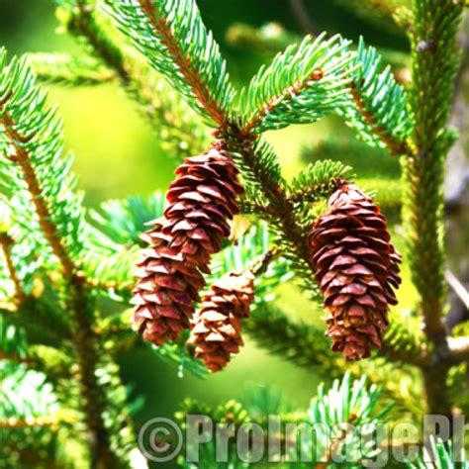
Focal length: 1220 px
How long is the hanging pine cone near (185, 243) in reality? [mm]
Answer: About 53 millimetres
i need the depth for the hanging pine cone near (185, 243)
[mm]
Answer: About 307 millimetres
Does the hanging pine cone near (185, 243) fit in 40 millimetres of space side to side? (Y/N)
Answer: Y
